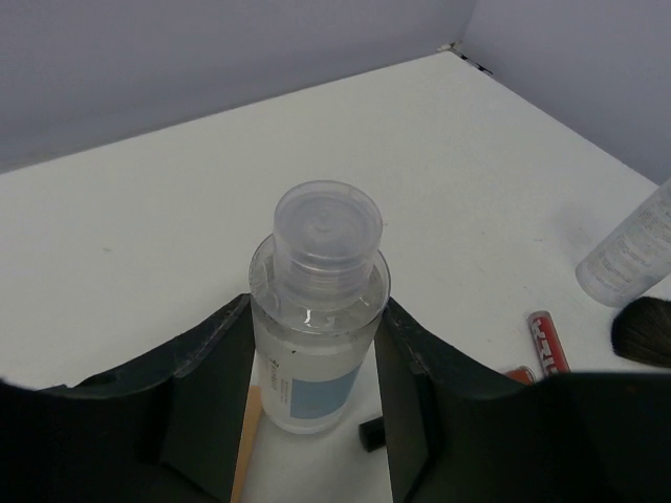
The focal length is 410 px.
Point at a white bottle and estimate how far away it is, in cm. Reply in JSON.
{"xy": [318, 271], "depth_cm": 8.7}
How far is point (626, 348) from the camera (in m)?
0.251
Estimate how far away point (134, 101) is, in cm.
31.8
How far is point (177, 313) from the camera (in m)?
0.217
